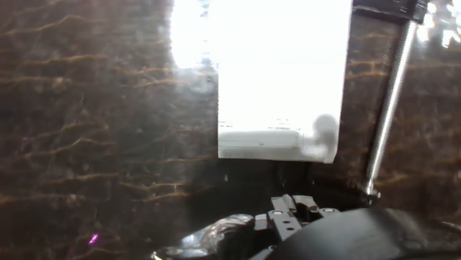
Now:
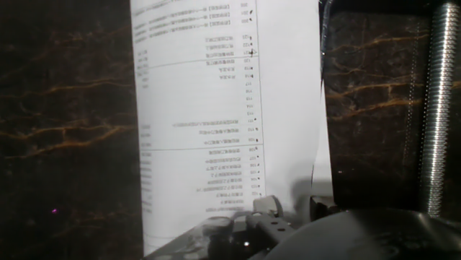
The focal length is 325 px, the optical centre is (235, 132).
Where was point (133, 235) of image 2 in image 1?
[211, 140]
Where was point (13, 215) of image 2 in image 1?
[127, 124]
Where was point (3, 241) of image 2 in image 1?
[118, 141]
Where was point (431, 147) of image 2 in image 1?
[390, 100]
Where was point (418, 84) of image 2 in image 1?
[387, 63]
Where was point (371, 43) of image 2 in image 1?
[367, 36]
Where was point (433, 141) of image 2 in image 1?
[391, 97]
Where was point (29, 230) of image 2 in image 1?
[139, 134]
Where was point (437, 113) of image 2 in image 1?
[396, 82]
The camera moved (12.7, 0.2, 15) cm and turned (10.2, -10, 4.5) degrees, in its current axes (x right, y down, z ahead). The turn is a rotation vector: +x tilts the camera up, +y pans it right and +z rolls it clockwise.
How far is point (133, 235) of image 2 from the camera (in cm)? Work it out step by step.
In image 1: (211, 140)
Lens distortion: small
Without the rotation = (211, 140) rotated by (-10.2, 10, -4.5) degrees = (271, 199)
Parallax in x = 271 - 133 = 138 px
Pixels from centre = 271 - 235 = 36 px
Depth = (focal length * move right - pixels from centre * move ahead) / parallax = (325 * 12.7 - 36 * 15) / 138 = (4127.5 - 540) / 138 = 3587.5 / 138 = 26.0 cm
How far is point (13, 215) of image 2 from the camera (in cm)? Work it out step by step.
In image 1: (127, 124)
Lens distortion: small
Without the rotation = (127, 124) rotated by (-10.2, 10, -4.5) degrees = (188, 188)
Parallax in x = 188 - 13 = 175 px
Pixels from centre = 188 - 235 = -47 px
Depth = (focal length * move right - pixels from centre * move ahead) / parallax = (325 * 12.7 - (-47) * 15) / 175 = (4127.5 - (-705)) / 175 = 4832.5 / 175 = 27.6 cm
